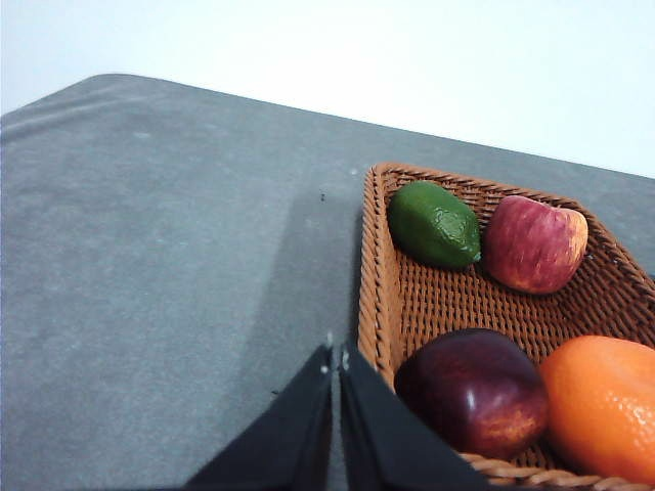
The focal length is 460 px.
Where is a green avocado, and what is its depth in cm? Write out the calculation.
Pixel: (433, 225)
Edge pixels: (434, 183), (434, 265)
Span in the image = 265 − 183 = 82 px
Actual span ≈ 6.7 cm
Distance = focal length × actual span ÷ span in the image = 460 × 6.7 ÷ 82 = 37.6 cm
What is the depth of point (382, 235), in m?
0.299
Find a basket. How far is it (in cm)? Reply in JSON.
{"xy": [412, 302], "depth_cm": 33.3}
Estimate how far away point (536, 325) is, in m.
0.338
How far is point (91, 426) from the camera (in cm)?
22.2
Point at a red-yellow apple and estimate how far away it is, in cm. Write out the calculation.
Pixel: (535, 240)
Edge pixels: (522, 289), (544, 203)
Span in the image = √((544 − 522)² + (289 − 203)²) = 89 px
Actual span ≈ 6.5 cm
Distance = focal length × actual span ÷ span in the image = 460 × 6.5 ÷ 89 = 33.6 cm
